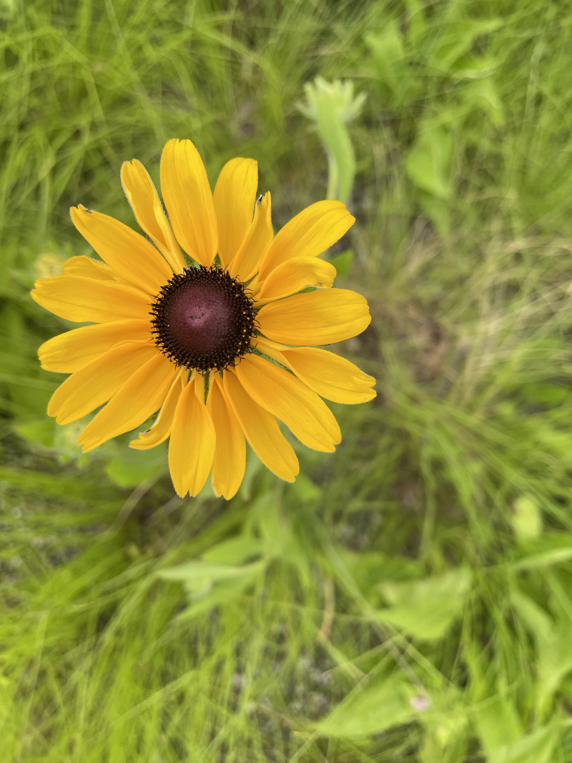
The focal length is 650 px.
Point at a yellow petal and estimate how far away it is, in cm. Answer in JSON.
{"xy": [188, 201], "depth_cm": 13.4}
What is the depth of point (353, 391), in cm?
12.7
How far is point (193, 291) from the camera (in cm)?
13.8
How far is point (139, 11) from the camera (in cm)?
19.6
